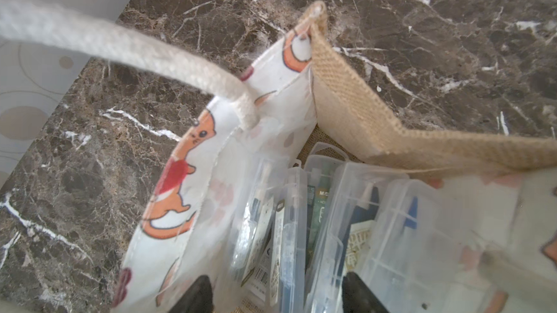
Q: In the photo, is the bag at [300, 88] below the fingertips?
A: No.
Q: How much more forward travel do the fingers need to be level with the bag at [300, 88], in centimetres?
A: 6 centimetres.
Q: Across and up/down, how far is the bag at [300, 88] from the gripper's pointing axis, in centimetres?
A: 1 centimetre to the right, then 7 centimetres up.
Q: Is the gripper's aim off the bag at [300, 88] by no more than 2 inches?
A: No.
